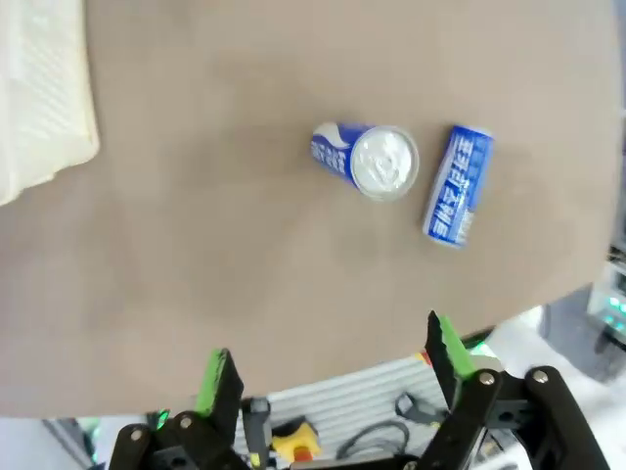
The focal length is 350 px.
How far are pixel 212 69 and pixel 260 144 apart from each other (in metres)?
0.089

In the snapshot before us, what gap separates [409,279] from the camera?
437 mm

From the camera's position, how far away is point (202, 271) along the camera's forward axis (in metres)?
0.372

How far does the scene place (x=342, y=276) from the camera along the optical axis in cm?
41.3

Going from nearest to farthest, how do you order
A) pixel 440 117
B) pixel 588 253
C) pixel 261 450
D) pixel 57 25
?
1. pixel 57 25
2. pixel 440 117
3. pixel 588 253
4. pixel 261 450

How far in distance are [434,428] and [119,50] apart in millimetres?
981

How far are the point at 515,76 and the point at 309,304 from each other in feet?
1.286

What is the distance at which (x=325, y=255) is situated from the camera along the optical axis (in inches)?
15.68

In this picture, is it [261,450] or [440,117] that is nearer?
[440,117]

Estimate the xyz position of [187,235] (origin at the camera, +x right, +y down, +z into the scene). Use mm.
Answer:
(-132, -6, 354)

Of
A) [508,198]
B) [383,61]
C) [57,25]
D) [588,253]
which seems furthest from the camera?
[588,253]

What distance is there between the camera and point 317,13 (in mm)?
302

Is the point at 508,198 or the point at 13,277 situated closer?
the point at 13,277

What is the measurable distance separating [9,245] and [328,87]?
1.322 ft

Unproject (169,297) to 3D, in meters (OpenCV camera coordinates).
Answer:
(-0.162, 0.063, 0.373)

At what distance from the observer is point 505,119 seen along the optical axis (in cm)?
38.9

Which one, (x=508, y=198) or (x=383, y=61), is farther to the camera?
(x=508, y=198)

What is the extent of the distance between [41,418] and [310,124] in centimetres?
59.1

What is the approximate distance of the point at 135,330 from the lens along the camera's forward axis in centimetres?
37.9

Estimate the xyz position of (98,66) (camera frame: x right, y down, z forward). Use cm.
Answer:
(-20.9, -16.9, 27.0)

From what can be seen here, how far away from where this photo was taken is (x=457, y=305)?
47.4 cm

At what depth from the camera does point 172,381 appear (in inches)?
16.33

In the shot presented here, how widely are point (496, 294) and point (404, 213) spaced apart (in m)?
0.222
